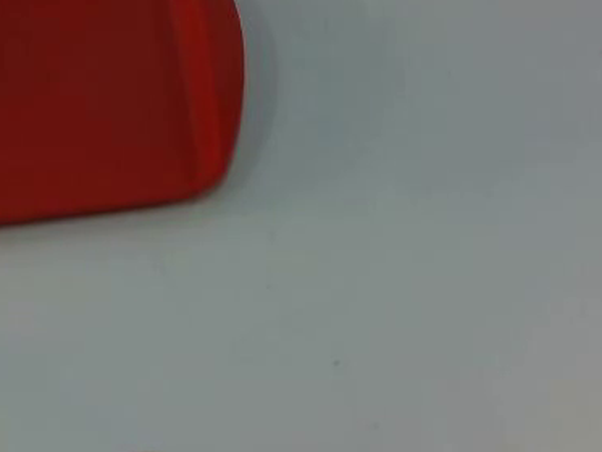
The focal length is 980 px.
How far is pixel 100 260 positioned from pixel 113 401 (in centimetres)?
8.6

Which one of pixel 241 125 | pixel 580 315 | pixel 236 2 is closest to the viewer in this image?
pixel 580 315

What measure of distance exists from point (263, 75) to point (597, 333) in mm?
248

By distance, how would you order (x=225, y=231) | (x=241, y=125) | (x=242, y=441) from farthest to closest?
(x=241, y=125), (x=225, y=231), (x=242, y=441)

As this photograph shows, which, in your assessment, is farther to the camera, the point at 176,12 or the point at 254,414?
the point at 176,12

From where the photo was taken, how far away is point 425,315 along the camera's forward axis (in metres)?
0.48

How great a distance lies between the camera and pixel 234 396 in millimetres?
447

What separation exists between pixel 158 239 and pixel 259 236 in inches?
2.07

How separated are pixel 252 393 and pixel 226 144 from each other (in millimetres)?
150

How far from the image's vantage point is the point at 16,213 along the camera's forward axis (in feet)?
1.68

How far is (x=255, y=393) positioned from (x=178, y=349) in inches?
1.75

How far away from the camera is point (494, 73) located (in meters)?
0.60

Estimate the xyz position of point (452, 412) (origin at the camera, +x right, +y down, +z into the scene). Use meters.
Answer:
(0.067, 0.083, 0.444)

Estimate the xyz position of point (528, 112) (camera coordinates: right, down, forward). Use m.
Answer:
(0.128, -0.064, 0.577)

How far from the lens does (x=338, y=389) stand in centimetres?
45.1

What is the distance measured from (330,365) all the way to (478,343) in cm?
7.0

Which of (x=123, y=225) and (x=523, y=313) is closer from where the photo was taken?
(x=523, y=313)

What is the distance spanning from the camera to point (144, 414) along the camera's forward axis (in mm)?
440

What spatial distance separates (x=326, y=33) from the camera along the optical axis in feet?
2.05

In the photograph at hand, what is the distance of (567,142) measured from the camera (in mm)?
560

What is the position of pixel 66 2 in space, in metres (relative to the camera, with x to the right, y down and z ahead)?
(-0.154, -0.147, 0.641)

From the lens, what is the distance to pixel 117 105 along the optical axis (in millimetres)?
575

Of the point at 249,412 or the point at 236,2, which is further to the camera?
the point at 236,2
